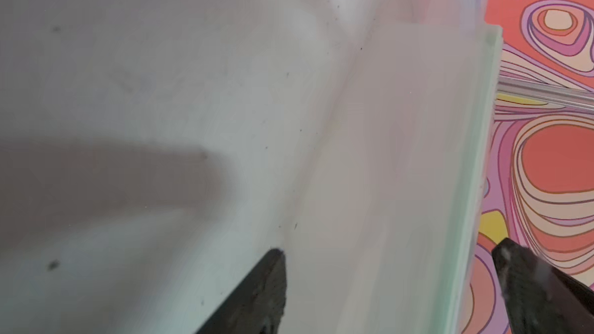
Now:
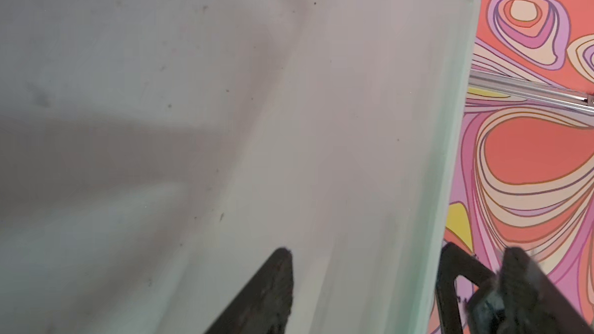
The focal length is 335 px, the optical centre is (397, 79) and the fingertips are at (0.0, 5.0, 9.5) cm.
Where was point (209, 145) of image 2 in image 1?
[289, 174]
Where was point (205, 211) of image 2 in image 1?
[284, 224]
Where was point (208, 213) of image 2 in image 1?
[286, 225]
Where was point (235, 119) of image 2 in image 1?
[306, 152]
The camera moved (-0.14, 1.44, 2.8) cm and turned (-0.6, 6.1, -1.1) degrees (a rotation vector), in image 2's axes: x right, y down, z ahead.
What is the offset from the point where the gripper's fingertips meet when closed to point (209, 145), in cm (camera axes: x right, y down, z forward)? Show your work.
Match in image 1: (289, 174)
Lens distortion: small
Without the rotation = (289, 174) rotated by (0.6, -6.1, 1.1) degrees = (247, 172)
Shift in x = 247 − 209 = 38 px
Pixels from centre = 247 − 397 = -150 px
Depth = (focal length × move right − pixels from centre × move ahead) / shift = (335 × (-0.14) − (-150) × 2.8) / 38 = (-46.9 − (-420)) / 38 = 373.1 / 38 = 9.8 cm
Right of the camera ≈ -5.6 cm
Down from the camera ≈ 1.8 cm
From the fingertips = (right, down, depth) − fingertips = (-5.6, 1.8, 9.8) − (0.0, 5.0, 9.5) = (-5.6, -3.2, 0.3) cm
If I closed now, would that point be between the fingertips? no
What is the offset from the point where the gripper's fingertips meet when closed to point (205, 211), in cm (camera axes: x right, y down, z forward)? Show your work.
Match in image 1: (284, 224)
Lens distortion: small
Without the rotation = (284, 224) rotated by (0.6, -6.1, 1.1) degrees = (240, 223)
Shift in x = 240 − 205 = 35 px
Pixels from centre = 240 − 397 = -157 px
Depth = (focal length × move right − pixels from centre × move ahead) / shift = (335 × (-0.14) − (-157) × 2.8) / 35 = (-46.9 − (-439.6)) / 35 = 392.7 / 35 = 11.2 cm
Right of the camera ≈ -6.5 cm
Down from the camera ≈ 4.1 cm
From the fingertips = (right, down, depth) − fingertips = (-6.5, 4.1, 11.2) − (0.0, 5.0, 9.5) = (-6.5, -0.9, 1.7) cm
If I closed now, would that point be between the fingertips? no
